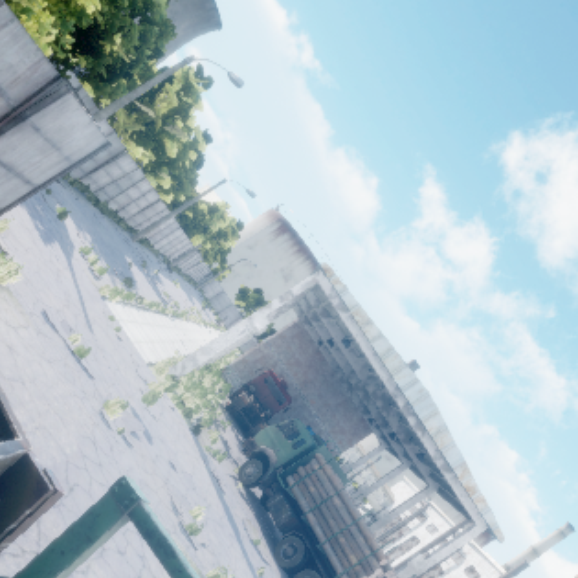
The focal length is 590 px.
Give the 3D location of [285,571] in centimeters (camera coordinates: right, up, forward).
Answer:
(-15, -1088, 2142)

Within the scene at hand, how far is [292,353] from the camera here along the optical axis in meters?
45.7

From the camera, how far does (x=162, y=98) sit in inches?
1584

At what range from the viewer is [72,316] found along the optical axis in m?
16.9

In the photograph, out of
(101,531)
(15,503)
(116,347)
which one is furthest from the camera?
(116,347)

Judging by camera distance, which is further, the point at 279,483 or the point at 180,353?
the point at 180,353

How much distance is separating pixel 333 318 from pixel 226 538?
15.8 metres

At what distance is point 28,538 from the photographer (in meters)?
7.68

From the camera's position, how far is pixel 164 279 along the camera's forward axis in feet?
172

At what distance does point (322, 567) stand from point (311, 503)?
258 cm

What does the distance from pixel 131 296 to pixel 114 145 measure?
11.9 meters

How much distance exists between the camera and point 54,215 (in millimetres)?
23928

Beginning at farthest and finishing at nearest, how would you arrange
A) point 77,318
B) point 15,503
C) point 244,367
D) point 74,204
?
point 244,367
point 74,204
point 77,318
point 15,503

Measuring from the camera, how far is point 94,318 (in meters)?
19.2

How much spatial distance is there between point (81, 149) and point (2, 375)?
5.26 meters

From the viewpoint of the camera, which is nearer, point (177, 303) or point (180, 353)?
point (180, 353)

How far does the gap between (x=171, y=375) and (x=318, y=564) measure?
957 centimetres

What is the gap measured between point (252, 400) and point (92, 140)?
83.3 ft

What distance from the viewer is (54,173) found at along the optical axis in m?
13.1

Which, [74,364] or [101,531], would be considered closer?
[101,531]

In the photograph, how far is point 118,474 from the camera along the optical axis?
483 inches

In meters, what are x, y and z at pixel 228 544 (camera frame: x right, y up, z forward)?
(-1.82, -7.67, 16.79)

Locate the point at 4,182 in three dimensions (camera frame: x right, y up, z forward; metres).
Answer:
(-5.76, 2.07, 12.19)
